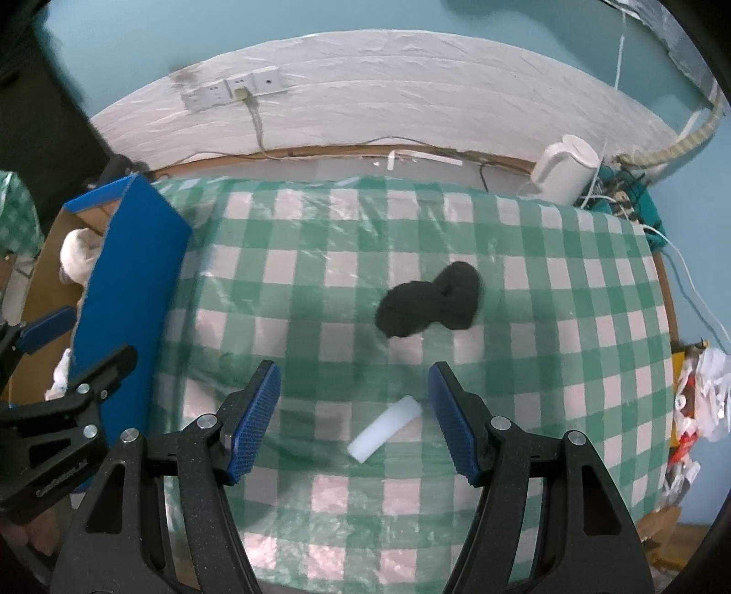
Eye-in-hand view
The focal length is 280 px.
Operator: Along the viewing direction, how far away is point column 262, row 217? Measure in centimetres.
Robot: approximately 28.3 centimetres
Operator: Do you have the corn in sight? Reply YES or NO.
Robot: NO
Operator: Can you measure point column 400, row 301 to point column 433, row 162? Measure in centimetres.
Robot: approximately 73.1 centimetres
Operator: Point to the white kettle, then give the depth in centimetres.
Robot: column 564, row 176, 52.7 centimetres
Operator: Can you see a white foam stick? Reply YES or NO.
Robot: YES
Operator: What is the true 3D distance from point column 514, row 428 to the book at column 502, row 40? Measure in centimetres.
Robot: book not visible
